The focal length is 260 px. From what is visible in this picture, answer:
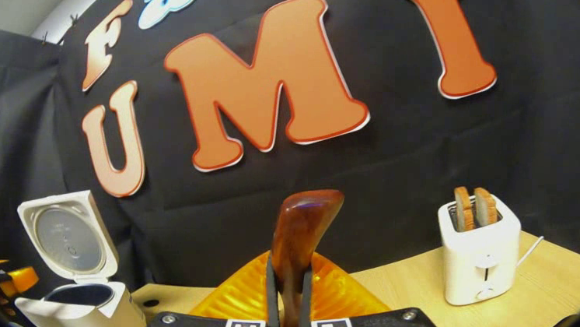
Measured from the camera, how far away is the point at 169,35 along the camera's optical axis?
1.528 ft

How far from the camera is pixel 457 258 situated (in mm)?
272

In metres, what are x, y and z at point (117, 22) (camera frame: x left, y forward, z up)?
(0.535, 0.510, 0.478)

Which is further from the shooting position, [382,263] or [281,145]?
[382,263]

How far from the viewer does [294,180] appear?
0.483 m

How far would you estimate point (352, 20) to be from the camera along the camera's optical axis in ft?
1.281

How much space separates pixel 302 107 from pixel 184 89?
253 mm

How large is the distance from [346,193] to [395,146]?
13.9 cm

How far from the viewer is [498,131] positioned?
39.4 cm

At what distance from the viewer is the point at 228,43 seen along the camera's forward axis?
439 millimetres

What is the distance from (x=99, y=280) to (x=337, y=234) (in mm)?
600

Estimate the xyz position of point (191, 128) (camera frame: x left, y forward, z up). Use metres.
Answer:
(0.207, 0.492, 0.080)

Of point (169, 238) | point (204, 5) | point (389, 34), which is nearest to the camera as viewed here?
point (389, 34)

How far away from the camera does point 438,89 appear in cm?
39.6

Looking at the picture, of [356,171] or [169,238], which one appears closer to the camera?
[356,171]

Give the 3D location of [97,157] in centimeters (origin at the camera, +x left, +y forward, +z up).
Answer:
(56.7, 57.7, 0.4)

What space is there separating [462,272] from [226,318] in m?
0.354

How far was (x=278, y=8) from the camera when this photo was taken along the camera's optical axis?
1.331 feet

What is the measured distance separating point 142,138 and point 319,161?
0.420 meters

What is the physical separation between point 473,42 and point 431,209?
41.2cm

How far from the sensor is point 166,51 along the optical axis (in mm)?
471

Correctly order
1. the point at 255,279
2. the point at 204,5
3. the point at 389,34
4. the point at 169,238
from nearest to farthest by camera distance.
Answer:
the point at 255,279, the point at 389,34, the point at 204,5, the point at 169,238

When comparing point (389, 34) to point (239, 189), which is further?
point (239, 189)
